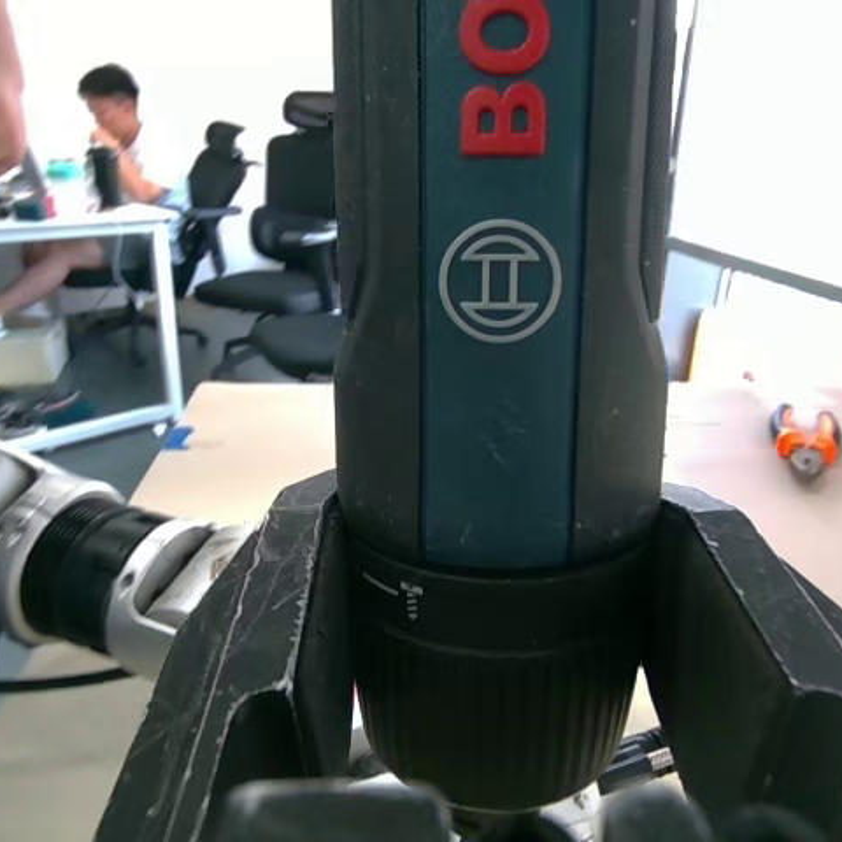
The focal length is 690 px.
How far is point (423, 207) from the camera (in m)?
0.065
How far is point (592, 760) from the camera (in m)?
0.086
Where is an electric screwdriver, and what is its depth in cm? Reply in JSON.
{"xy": [504, 123], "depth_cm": 6.3}
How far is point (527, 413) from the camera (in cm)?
6.9
